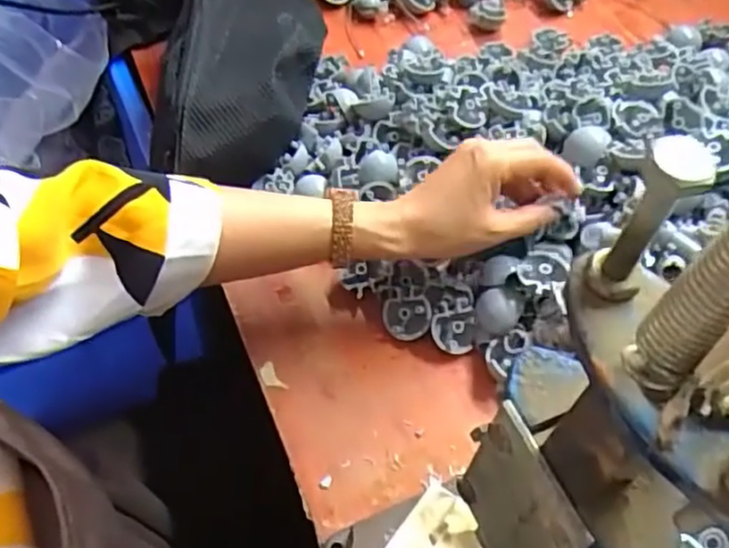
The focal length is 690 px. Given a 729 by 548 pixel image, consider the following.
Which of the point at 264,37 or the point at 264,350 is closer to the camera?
the point at 264,350

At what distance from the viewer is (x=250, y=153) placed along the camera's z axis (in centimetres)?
59.5

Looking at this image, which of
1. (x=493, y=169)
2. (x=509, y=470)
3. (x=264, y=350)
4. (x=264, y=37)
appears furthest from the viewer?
(x=264, y=37)

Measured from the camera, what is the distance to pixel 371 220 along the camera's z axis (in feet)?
1.56

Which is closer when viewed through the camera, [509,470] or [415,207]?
[509,470]

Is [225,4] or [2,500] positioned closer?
[2,500]

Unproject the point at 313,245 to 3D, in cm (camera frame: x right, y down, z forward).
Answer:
(-3.5, -1.9, 47.5)

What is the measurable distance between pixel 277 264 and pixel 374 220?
2.96 inches

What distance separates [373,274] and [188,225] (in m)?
0.16

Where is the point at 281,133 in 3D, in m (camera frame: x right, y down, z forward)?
(-0.072, -0.122, 0.598)

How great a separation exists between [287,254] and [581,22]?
54.2cm

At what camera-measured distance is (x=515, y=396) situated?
0.25 m

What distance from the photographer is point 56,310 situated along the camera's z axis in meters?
0.43

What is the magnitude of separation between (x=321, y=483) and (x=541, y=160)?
26.0cm

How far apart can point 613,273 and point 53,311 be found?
360 millimetres

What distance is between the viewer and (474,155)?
18.60 inches

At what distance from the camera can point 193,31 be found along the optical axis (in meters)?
0.62

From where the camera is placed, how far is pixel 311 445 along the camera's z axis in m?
0.47

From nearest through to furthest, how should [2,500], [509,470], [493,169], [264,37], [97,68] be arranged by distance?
[509,470] → [2,500] → [493,169] → [264,37] → [97,68]

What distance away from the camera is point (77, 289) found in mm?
433

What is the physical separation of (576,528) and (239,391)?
0.52 m

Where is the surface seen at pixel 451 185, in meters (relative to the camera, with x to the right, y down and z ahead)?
(0.059, -0.060, 0.472)

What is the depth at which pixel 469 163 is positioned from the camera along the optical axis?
472mm
